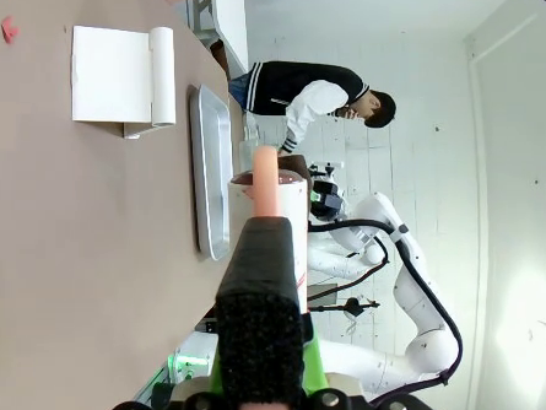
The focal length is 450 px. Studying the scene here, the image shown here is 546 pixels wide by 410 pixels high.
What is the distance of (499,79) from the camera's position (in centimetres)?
320.1

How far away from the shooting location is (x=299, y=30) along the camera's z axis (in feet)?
13.702

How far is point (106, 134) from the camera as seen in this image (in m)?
0.491

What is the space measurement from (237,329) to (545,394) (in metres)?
3.387

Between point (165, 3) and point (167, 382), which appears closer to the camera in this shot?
point (165, 3)

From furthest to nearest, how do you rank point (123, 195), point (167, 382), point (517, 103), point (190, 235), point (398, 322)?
point (398, 322) > point (517, 103) > point (167, 382) > point (190, 235) > point (123, 195)

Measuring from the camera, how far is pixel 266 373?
0.094 meters

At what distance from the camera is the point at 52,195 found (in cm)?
37.3

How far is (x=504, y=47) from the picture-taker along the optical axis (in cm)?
299.1

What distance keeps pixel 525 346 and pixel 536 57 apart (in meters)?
2.098

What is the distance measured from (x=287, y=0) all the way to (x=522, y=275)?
2980 millimetres

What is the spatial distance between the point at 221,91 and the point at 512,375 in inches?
132.85

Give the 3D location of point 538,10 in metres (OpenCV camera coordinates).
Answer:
(1.760, -1.254, 2.365)

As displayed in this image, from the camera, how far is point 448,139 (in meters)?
3.982

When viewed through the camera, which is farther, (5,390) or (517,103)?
(517,103)

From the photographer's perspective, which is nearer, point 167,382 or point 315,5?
point 167,382

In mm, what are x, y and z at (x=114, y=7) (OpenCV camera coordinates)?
(-199, -254, 509)

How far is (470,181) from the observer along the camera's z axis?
3.945 meters

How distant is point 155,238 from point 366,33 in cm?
387.5

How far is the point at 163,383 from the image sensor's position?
97.7 centimetres

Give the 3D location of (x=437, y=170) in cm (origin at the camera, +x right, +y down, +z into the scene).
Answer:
(155.9, -32.8, 402.2)

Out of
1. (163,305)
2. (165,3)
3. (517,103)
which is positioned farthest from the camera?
(517,103)

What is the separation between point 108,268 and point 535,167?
3.084 m
